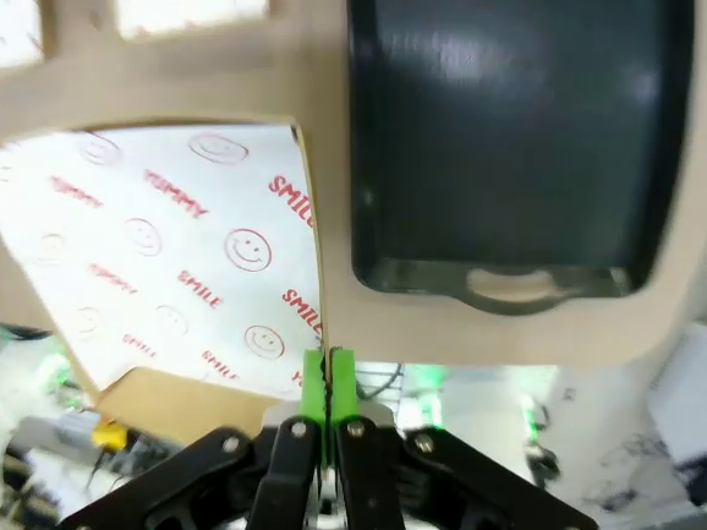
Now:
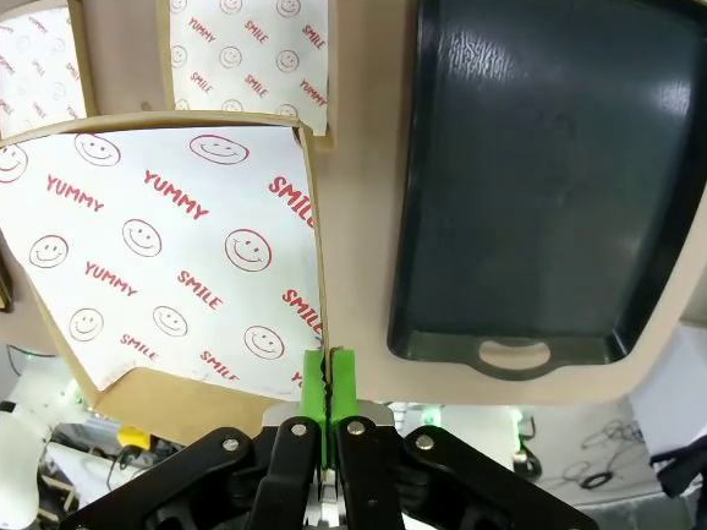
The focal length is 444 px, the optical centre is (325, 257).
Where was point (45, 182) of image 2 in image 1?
moved
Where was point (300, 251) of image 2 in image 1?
moved
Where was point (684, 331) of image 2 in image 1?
[702, 331]
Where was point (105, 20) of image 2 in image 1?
out of view
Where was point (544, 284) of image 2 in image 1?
[534, 190]
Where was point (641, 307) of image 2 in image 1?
[653, 219]
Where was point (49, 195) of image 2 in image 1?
moved
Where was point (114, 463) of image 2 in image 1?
[91, 471]
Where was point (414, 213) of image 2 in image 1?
[366, 96]
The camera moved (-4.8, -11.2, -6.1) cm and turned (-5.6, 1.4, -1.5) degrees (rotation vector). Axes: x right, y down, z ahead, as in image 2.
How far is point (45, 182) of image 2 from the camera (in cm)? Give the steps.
Same point in image 1: it moved, so can't triangulate
Estimated depth ≈ 13.7 cm
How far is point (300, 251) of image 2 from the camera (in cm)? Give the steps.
Same point in image 1: it moved, so can't triangulate
Estimated depth ≈ 13.7 cm
